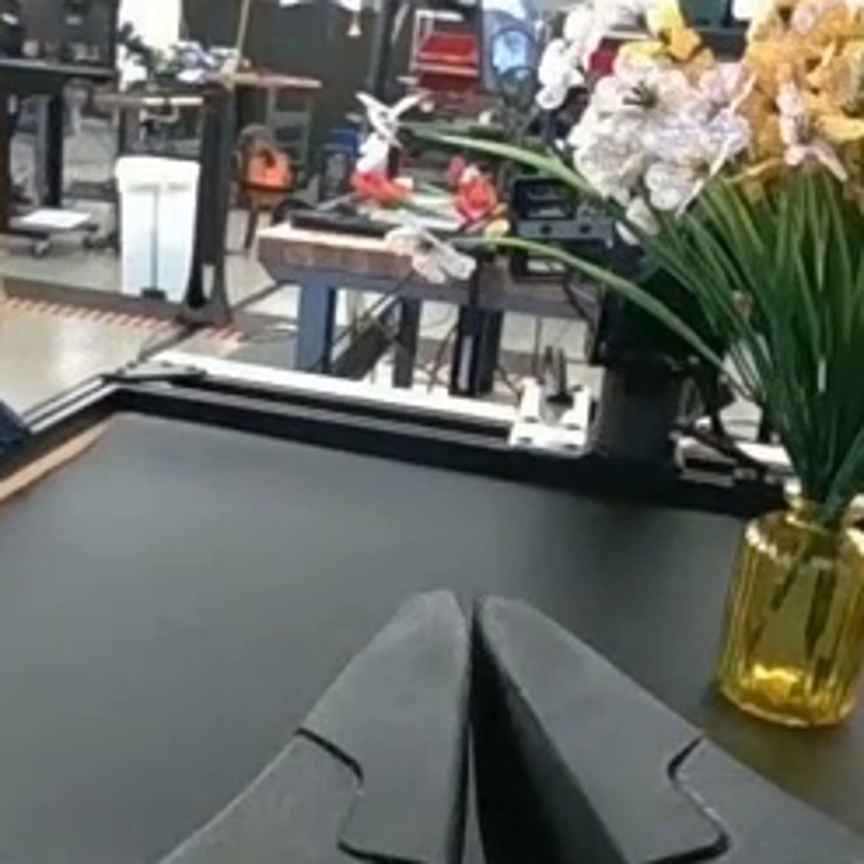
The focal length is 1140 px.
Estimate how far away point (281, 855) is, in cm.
6.0
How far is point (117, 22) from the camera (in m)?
5.103
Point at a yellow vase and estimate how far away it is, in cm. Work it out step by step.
Pixel: (809, 561)
Edges: (773, 722), (824, 518)
Span in the image = sqrt((824 - 773)^2 + (722 - 518)^2) = 210 px
True span ≈ 9.2 cm
Distance from the camera = focal length * true span / span in the image = 1140 * 9.2 / 210 = 49.9 cm
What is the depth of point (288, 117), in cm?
504.6
